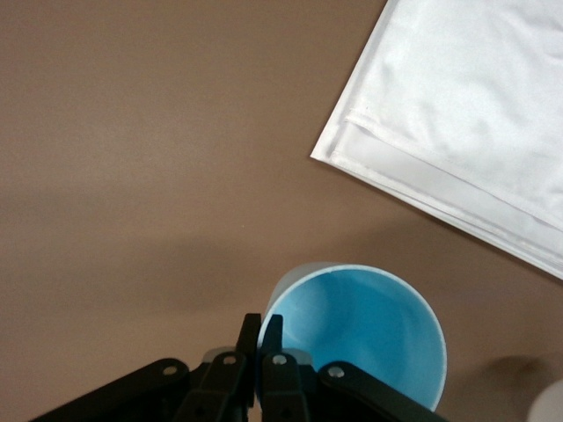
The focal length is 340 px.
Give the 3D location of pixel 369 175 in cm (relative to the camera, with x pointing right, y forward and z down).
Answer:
(7.6, 30.7, -3.5)

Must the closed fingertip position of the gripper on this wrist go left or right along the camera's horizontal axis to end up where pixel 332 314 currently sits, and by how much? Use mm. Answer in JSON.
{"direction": "right", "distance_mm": 41}

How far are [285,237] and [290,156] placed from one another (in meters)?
0.076

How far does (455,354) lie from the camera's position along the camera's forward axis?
1.125 feet

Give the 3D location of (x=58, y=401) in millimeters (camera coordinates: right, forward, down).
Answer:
(-233, 350, 193)

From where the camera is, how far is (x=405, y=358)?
16.9cm

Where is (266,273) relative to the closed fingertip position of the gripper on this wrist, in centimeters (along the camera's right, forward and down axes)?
(-0.7, 16.4, -0.5)

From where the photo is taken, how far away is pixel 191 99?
0.304 meters

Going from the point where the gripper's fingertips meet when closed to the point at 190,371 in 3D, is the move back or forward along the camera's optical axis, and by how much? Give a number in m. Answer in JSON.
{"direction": "back", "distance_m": 0.048}

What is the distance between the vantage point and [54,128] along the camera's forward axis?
307mm

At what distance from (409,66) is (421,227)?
145 mm

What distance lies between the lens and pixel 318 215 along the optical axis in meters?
0.320

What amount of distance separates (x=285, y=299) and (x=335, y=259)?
0.119m

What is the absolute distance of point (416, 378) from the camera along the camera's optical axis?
15.7cm

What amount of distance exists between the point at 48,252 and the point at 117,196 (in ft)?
0.292

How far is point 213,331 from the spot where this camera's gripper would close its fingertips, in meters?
0.192

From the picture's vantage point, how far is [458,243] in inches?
12.77

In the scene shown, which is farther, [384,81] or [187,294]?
[187,294]

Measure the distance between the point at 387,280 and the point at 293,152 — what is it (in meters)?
0.180

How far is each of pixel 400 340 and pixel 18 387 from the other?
15.37 inches

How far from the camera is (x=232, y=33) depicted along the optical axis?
0.968 feet

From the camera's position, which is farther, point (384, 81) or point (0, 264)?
point (0, 264)

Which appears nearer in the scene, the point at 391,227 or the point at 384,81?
the point at 384,81

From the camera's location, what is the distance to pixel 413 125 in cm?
30.4

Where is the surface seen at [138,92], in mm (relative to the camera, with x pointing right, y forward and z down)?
(-130, 302, -109)
